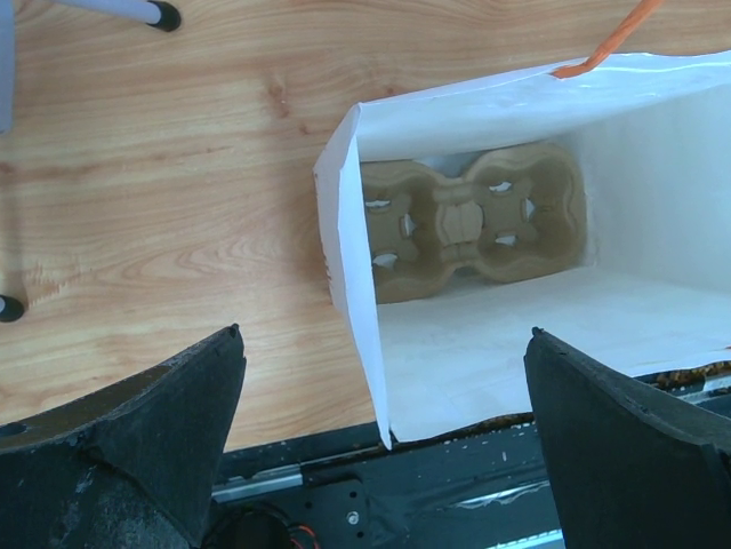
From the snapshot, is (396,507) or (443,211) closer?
(443,211)

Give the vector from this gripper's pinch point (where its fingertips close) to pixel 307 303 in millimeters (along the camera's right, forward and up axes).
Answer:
(-54, 272, -6)

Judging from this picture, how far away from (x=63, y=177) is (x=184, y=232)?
0.316 ft

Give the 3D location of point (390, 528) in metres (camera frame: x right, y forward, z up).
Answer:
(0.023, 0.450, -0.234)

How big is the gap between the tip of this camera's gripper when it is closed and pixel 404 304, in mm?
267

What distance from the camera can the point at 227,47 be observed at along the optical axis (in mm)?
389

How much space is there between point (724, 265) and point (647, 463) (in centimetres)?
23.8

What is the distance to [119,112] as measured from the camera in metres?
0.385

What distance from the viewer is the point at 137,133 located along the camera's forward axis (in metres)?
0.389

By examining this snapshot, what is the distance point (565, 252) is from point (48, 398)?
0.441 meters

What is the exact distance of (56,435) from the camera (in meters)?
0.072

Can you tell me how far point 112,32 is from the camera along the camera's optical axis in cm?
37.8

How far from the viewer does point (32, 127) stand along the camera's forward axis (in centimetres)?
37.9

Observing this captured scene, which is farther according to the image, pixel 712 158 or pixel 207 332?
pixel 207 332

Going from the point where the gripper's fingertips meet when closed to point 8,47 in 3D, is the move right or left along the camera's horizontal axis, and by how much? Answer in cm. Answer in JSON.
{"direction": "left", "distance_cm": 19.5}

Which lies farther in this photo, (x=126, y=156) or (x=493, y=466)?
(x=493, y=466)

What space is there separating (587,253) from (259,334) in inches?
11.06

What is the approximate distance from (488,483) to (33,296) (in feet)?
1.385

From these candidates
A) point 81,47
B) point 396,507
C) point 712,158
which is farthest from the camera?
point 396,507

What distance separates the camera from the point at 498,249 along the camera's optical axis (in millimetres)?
416

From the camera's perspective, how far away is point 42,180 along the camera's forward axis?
15.12 inches

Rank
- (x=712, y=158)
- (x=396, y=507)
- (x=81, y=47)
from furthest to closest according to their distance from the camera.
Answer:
(x=396, y=507) → (x=81, y=47) → (x=712, y=158)

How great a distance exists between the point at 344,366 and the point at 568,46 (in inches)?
13.48

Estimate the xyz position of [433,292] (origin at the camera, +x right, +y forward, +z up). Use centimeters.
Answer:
(5.8, 41.9, -1.5)

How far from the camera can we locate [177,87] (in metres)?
0.388

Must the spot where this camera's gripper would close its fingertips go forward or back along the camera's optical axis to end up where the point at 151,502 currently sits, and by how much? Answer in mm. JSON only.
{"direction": "back", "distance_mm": 58}

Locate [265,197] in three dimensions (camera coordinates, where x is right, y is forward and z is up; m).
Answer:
(-0.081, 0.406, 0.063)
